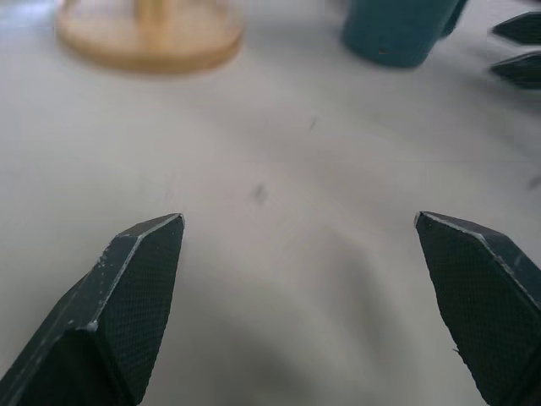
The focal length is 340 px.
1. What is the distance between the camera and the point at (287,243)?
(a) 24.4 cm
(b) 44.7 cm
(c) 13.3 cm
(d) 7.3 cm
c
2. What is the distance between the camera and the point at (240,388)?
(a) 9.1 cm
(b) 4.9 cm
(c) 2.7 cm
a
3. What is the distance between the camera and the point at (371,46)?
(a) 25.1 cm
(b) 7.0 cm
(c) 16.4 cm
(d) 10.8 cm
a
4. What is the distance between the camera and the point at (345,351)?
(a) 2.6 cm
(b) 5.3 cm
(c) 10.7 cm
c
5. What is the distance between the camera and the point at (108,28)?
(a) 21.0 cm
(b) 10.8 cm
a
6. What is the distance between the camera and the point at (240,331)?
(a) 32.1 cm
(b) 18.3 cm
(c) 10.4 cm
c
